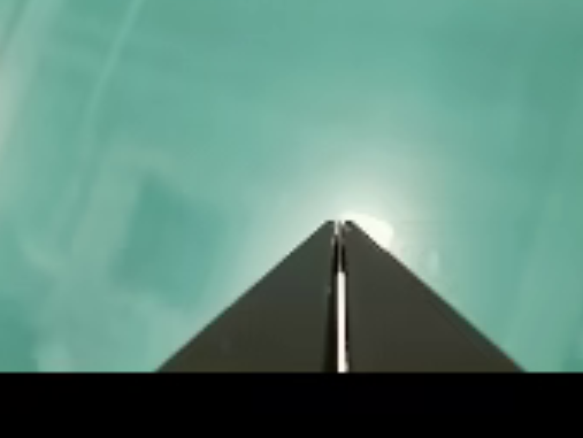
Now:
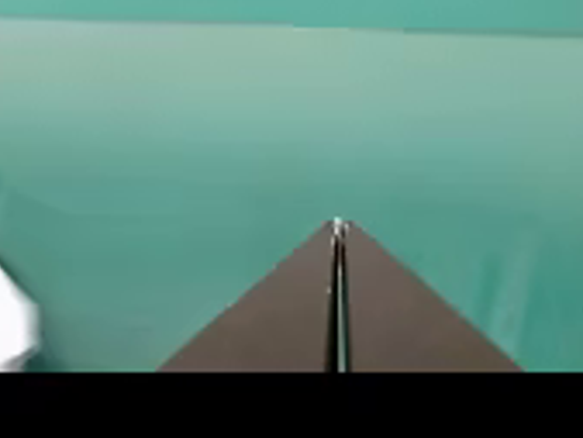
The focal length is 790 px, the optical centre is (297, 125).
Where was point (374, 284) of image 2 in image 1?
on the gripper
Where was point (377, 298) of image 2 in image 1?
on the gripper
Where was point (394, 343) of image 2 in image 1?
on the gripper
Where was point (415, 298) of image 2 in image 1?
on the gripper
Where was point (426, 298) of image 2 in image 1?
on the gripper
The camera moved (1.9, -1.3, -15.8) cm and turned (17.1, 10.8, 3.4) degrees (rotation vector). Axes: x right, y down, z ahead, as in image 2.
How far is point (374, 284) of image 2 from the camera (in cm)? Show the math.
In image 1: it moves with the camera, so can't triangulate
Depth ~ 14.0 cm
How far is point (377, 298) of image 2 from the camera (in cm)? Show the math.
In image 1: it moves with the camera, so can't triangulate
Depth ~ 13.4 cm
